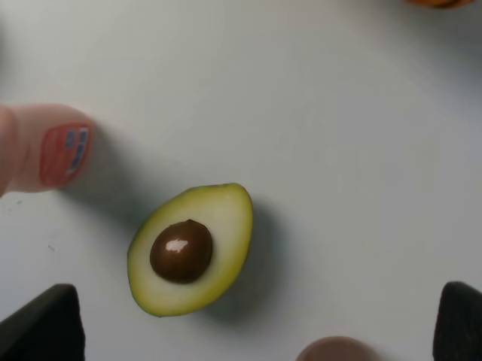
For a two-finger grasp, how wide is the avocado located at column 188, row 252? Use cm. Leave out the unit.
7.5
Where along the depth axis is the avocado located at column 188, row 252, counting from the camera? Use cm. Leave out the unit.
25.7
